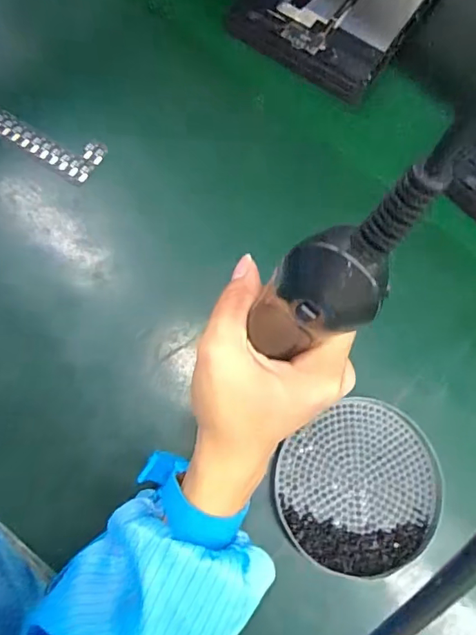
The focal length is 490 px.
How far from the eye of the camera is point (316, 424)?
1.157 ft

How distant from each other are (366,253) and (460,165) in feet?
1.011

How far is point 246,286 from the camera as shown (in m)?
0.251

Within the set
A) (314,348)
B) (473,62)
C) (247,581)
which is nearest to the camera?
(314,348)

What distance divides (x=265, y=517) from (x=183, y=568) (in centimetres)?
10.6

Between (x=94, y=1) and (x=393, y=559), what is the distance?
52.3 cm

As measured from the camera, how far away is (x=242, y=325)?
9.49 inches

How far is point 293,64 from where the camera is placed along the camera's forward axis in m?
0.431

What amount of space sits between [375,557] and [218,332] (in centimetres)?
20.2

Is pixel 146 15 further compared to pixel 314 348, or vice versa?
pixel 146 15

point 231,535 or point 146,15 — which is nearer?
point 231,535

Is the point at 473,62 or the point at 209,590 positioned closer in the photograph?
the point at 209,590

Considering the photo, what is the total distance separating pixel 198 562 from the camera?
243 mm

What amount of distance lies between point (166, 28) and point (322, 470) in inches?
16.19

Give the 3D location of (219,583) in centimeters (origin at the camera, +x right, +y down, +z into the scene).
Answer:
(-0.8, 12.9, 24.7)

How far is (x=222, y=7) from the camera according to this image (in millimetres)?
424

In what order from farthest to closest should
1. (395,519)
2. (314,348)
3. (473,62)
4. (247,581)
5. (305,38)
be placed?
(473,62), (305,38), (395,519), (247,581), (314,348)

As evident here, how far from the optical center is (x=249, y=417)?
0.804ft

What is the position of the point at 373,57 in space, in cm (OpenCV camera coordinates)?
(12.1, -23.1, 41.4)

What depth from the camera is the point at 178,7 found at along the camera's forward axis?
43.1 cm

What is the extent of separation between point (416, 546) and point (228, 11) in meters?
0.458

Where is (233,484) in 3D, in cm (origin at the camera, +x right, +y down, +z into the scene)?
(-0.1, 8.7, 26.1)

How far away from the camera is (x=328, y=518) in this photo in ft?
1.108
